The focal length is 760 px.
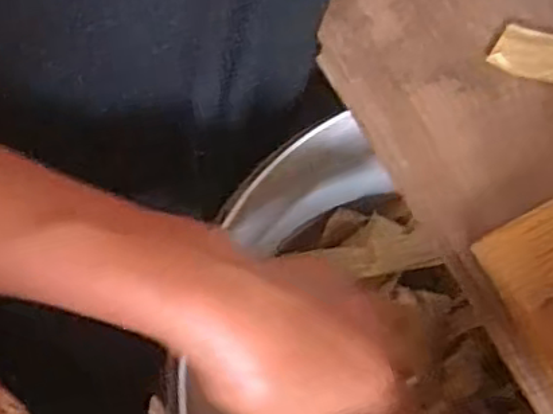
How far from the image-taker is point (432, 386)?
53.8 cm

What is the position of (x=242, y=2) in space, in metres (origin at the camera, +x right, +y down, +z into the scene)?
(-0.015, -0.090, 0.335)

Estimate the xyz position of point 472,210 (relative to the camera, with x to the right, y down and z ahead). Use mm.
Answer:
(95, 2, 368)

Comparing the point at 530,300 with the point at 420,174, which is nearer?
the point at 530,300

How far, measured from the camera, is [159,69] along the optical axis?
34.8 centimetres

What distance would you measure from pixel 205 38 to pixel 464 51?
0.451ft

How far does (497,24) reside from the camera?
392 millimetres

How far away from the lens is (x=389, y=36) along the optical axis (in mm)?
392

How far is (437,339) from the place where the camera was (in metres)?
0.54

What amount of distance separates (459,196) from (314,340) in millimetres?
115

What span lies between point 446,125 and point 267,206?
0.12 m

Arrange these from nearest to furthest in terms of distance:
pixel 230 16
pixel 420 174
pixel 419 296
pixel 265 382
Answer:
pixel 265 382 → pixel 230 16 → pixel 420 174 → pixel 419 296

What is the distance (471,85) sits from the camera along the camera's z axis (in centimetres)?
38.6

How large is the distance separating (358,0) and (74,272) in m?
0.20

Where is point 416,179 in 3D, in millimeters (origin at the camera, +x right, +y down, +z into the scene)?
(69, -14, 375)

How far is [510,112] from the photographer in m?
0.38

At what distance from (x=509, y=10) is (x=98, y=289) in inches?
9.98

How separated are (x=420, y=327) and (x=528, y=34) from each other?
0.23m

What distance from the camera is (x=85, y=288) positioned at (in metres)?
0.29

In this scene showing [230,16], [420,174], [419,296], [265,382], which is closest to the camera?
[265,382]

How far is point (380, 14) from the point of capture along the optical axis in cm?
39.2

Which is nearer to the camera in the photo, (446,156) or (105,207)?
(105,207)

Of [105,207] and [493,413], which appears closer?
[105,207]
